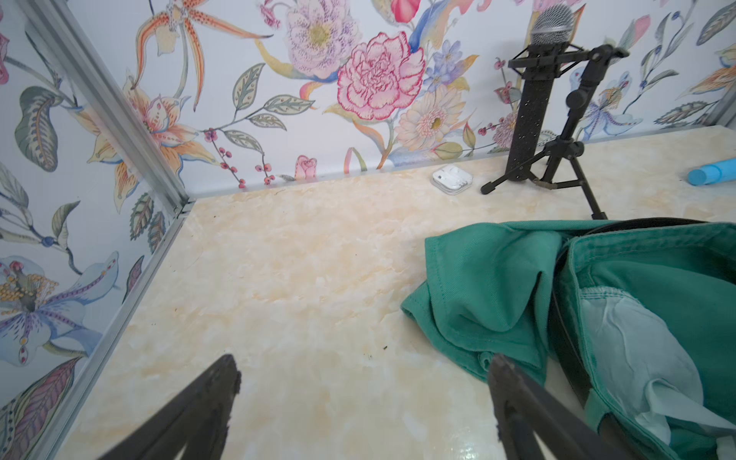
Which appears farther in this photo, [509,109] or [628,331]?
[509,109]

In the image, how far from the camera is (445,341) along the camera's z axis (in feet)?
0.889

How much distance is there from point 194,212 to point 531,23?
664 millimetres

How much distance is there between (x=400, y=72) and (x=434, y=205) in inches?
8.84

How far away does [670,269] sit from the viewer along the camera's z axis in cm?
26.3

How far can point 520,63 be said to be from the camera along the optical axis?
37.1 cm

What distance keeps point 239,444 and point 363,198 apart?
0.348m

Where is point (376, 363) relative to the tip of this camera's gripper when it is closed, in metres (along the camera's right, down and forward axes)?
(0.013, 0.089, 0.181)

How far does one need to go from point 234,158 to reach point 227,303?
294mm

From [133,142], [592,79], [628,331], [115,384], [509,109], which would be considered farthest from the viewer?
[509,109]

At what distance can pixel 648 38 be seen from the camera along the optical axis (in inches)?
18.23

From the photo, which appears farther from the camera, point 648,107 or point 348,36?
point 648,107

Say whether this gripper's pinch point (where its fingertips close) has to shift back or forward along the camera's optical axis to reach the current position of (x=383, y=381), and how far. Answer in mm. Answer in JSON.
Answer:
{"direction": "forward", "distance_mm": 169}

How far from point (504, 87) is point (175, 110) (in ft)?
1.962

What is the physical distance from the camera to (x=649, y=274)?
10.46 inches

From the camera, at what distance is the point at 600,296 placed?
0.258 meters

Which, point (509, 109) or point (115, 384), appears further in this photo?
point (509, 109)

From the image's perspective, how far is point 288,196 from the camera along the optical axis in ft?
1.616

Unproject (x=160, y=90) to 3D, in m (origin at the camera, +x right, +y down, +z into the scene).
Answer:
(-0.340, -0.209, 0.429)

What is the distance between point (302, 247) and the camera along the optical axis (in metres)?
0.400

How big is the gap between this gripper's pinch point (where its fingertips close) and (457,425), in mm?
203

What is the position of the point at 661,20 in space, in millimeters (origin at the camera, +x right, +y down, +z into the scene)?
(519, -332, 448)

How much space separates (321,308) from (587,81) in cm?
43.2

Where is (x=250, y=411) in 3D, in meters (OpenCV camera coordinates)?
(-0.113, 0.174, 0.255)

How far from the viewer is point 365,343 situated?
0.291 m

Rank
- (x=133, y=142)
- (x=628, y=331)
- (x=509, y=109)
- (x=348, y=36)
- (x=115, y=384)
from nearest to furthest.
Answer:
1. (x=628, y=331)
2. (x=115, y=384)
3. (x=348, y=36)
4. (x=133, y=142)
5. (x=509, y=109)

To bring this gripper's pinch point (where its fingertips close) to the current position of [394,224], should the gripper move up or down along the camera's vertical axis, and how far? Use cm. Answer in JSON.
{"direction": "up", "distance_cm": 5.1}
